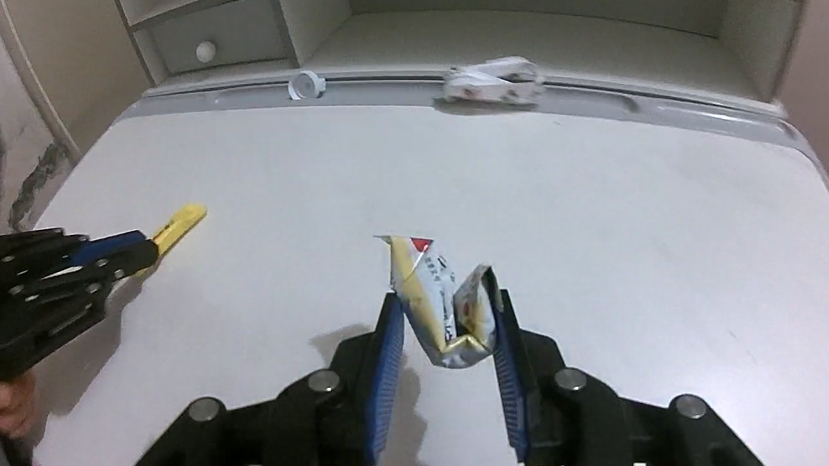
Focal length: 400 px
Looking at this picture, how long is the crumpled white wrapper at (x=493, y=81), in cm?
7.6 cm.
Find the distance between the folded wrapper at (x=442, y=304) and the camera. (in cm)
10.9 cm.
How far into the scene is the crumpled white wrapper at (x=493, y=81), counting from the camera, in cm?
29.2 cm.
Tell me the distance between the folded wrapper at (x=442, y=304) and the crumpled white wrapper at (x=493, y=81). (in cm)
22.4 cm.
